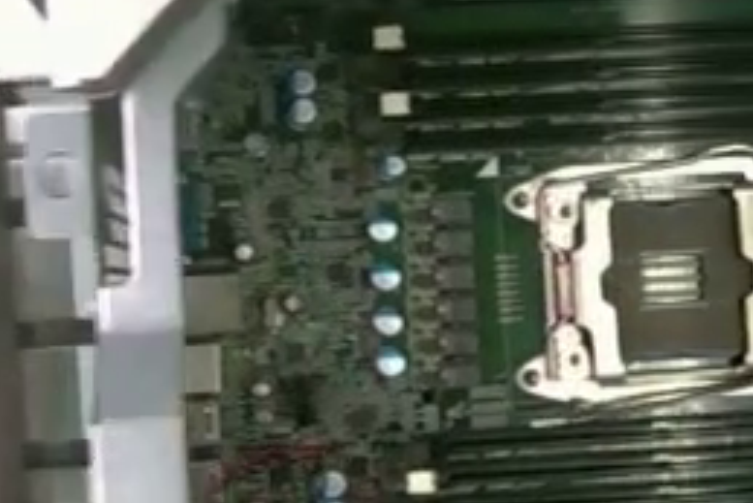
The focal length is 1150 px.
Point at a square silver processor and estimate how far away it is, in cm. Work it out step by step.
Location: (670, 254)
Endpoints: (663, 162), (679, 397)
Size in the image = sqrt((679 - 663)^2 + (397 - 162)^2) = 236 px
Physical size ≈ 7.4 cm
Distance from the camera = focal length * physical size / size in the image = 1150 * 7.4 / 236 = 36.1 cm
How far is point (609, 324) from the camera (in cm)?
35.2
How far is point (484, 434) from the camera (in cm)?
35.5
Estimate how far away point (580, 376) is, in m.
0.355
